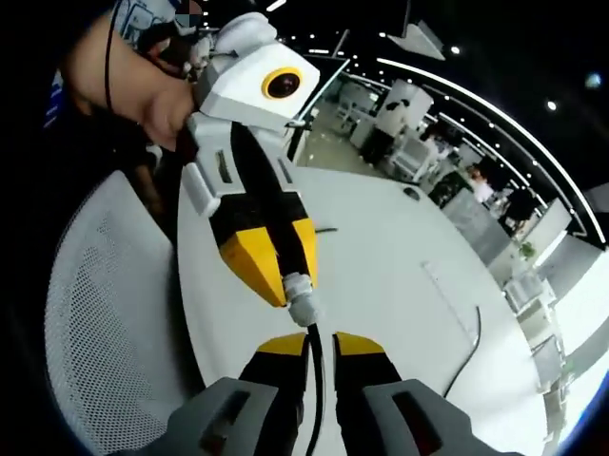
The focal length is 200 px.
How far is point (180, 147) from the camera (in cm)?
10.4
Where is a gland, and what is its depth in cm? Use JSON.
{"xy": [302, 294], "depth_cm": 11.3}
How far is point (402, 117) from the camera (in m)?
2.687
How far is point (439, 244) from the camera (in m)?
0.667
